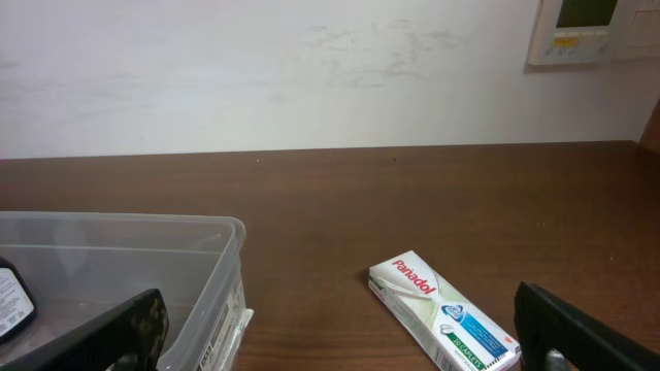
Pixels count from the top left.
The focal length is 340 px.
What's the tool-frame vertical offset between the gripper's line and the white cardboard Panadol box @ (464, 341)?
(A) up by 13 centimeters
(B) down by 13 centimeters
=> (B)
Tell me the along-axis distance from the gripper's tips to the container @ (90, 258).
(A) 16 centimeters
(B) 6 centimeters
(C) 10 centimeters
(D) 4 centimeters
=> (A)
The container @ (90, 258), left of the hand or right of it?
(A) left
(B) right
=> (A)
